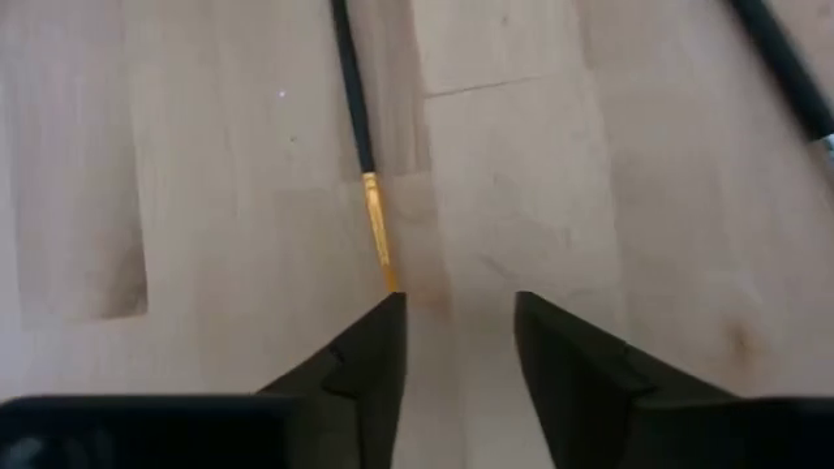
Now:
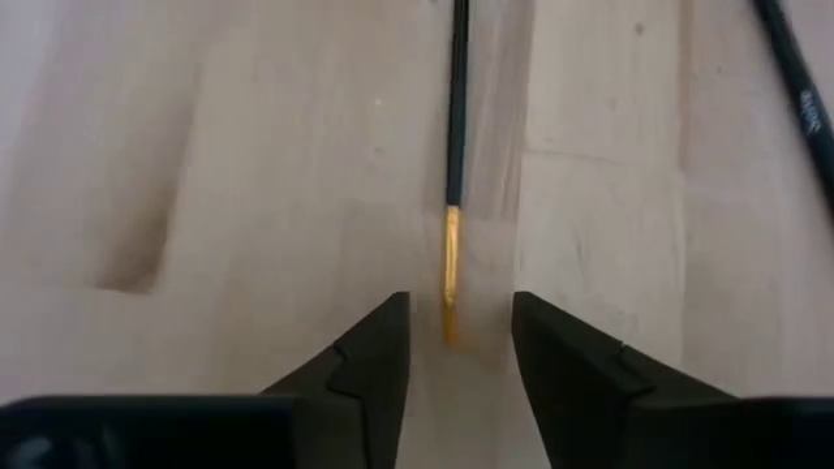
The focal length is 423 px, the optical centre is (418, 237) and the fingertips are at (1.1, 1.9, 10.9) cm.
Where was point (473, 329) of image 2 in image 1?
[413, 280]
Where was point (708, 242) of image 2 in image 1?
[629, 136]
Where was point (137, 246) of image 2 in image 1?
[122, 278]
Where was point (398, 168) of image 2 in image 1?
[313, 150]
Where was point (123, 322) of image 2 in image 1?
[130, 342]
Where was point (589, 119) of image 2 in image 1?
[482, 44]
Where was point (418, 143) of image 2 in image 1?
[325, 121]
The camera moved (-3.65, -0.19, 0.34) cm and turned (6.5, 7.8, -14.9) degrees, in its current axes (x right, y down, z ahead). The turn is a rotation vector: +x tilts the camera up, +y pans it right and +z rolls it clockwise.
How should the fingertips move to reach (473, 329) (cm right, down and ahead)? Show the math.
Same point in image 1: (413, 280)
Lens distortion: small
With the camera's turn undone = (413, 280) rotated by (-6.5, -7.8, 14.9) degrees = (337, 319)
Parallax in x = 337 − 473 = -136 px
Pixels from centre = 337 − 418 = -81 px
Depth = (focal length × move right − pixels from centre × move ahead) / parallax = (423 × (-3.65) − (-81) × 0.34) / (-136) = (-1543.95 − (-27.54)) / (-136) = -1516.41 / (-136) = 11.2 cm
Right of the camera = (x − centre x) × depth / focal length = (473 − 418) × 11.2 / 423 = 1.5 cm
Down from the camera = (y − centre y) × depth / focal length = (329 − 237) × 11.2 / 423 = 2.4 cm
Offset = (right, down, depth) − fingertips = (1.5, 2.4, 11.2) − (1.1, 1.9, 10.9) = (0.4, 0.5, 0.3) cm
Would the fingertips close on that exact spot? yes
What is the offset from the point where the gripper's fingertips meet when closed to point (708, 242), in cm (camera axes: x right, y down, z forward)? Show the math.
Same point in image 1: (629, 136)
Lens distortion: small
With the camera's turn undone = (629, 136) rotated by (-6.5, -7.8, 14.9) degrees = (571, 236)
Parallax in x = 571 − 708 = -137 px
Pixels from centre = 571 − 418 = 153 px
Depth = (focal length × move right − pixels from centre × move ahead) / parallax = (423 × (-3.65) − 153 × 0.34) / (-137) = (-1543.95 − 52.02) / (-137) = -1595.97 / (-137) = 11.6 cm
Right of the camera = (x − centre x) × depth / focal length = (708 − 418) × 11.6 / 423 = 8.0 cm
Down from the camera = (y − centre y) × depth / focal length = (242 − 237) × 11.6 / 423 = 0.1 cm
Offset = (right, down, depth) − fingertips = (8.0, 0.1, 11.6) − (1.1, 1.9, 10.9) = (6.9, -1.8, 0.7) cm
Would the fingertips close on that exact spot? no
